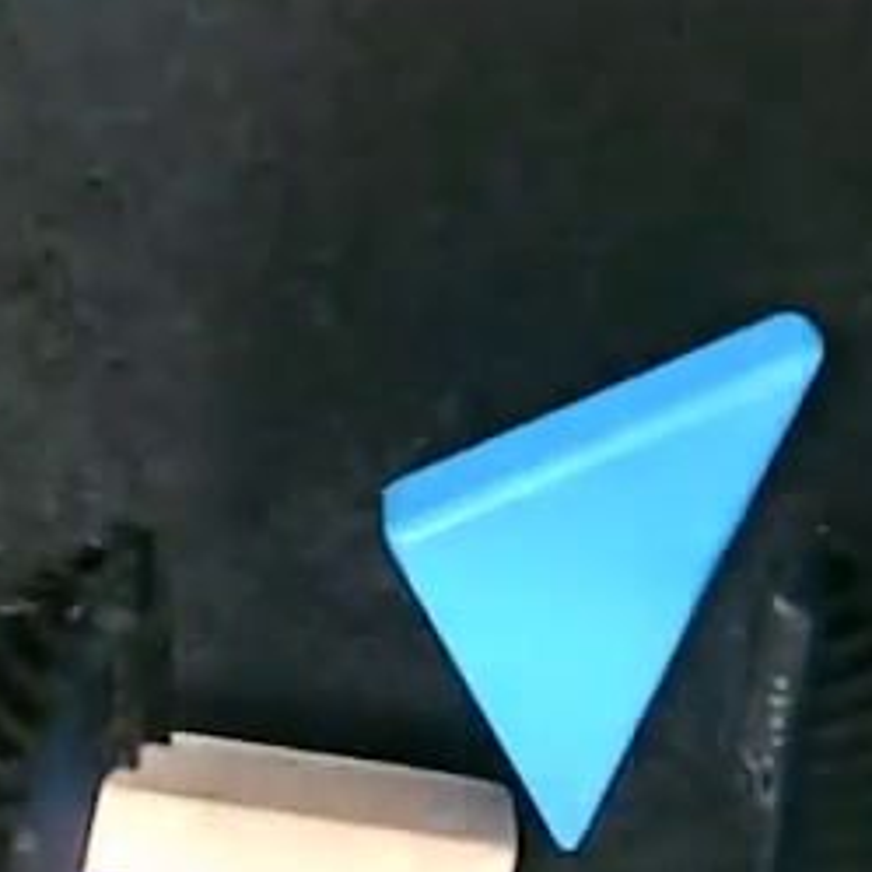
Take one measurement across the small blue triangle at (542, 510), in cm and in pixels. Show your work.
True size ≈ 2.3 cm
Opposite edges: (443, 461), (703, 591)
Size in pixels = √((703 - 443)² + (591 - 461)²) = 291 px
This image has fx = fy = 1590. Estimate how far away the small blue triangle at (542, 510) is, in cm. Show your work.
Distance = focal length · true size / size in pixels = 1590 · 2.3 / 291 = 12.6 cm
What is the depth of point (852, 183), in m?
0.115
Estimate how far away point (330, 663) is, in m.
0.137
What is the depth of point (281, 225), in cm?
12.0
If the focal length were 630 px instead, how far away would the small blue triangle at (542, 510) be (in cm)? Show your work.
Distance = focal length · true size / size in pixels = 630 · 2.3 / 291 = 5.0 cm
